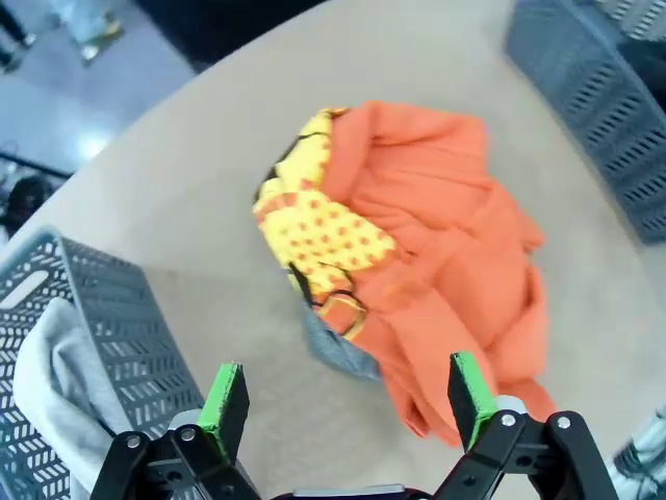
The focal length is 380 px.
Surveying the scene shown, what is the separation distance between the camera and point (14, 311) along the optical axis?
290 mm

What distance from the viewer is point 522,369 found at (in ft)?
0.846

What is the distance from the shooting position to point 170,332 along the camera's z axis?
1.109ft

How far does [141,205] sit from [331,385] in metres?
0.265

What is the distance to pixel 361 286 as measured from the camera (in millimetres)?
244

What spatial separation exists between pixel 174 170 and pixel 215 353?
19.1cm

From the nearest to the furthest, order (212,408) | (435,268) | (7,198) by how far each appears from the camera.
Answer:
(212,408) < (435,268) < (7,198)

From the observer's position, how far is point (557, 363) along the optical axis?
0.295 meters

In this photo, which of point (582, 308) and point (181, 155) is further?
point (181, 155)

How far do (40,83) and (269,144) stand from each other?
86.32 inches

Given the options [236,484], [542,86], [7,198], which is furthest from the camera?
[7,198]

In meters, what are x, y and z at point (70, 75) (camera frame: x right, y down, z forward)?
(-1.403, -0.939, 1.521)

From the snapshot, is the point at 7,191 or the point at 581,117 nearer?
the point at 581,117

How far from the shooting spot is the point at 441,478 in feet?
0.955

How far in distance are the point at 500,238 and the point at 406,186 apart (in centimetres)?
7.8

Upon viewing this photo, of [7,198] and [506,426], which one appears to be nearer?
[506,426]

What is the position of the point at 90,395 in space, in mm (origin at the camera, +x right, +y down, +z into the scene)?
(-191, 114, 240)

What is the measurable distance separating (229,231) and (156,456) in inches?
10.90

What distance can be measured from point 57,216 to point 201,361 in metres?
0.264

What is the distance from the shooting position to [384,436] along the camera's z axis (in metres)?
0.304

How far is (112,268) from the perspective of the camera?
0.961 ft

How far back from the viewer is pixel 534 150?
0.327 metres

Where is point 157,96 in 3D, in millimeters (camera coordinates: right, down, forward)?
(-746, -661, 1411)
